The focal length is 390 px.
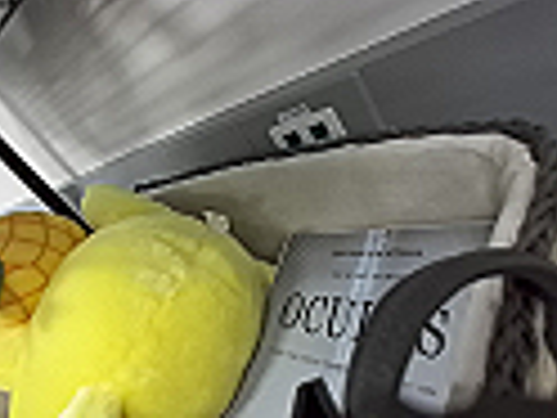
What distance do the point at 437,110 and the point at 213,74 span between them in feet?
0.756

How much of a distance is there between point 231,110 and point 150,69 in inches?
4.26

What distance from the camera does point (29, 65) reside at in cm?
53.2

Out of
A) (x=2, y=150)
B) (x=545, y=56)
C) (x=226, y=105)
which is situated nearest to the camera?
(x=545, y=56)

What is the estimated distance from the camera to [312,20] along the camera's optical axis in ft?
1.051

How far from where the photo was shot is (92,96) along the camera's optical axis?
515 mm

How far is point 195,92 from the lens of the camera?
0.430 meters

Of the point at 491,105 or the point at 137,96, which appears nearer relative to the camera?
the point at 491,105

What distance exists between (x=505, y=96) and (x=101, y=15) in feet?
1.314

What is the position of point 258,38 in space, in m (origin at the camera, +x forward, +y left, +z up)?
(0.353, 0.018, 0.154)

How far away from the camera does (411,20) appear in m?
0.288

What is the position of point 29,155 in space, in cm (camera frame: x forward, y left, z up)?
(70.2, 45.6, 9.9)

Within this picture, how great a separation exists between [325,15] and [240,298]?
0.230 meters

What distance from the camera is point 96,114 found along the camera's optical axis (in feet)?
1.761

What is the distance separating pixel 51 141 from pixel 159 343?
0.545 meters

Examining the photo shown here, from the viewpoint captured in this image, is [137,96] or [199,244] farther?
[137,96]

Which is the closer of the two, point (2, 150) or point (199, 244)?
point (199, 244)

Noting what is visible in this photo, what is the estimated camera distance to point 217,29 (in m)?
0.366

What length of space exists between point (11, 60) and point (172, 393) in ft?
1.811

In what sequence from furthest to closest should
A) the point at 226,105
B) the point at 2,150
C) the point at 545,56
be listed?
the point at 2,150, the point at 226,105, the point at 545,56

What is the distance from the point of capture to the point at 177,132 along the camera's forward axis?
476mm

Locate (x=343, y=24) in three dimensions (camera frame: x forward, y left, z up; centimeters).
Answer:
(31.3, -5.2, 14.6)

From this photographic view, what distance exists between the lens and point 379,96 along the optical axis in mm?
287
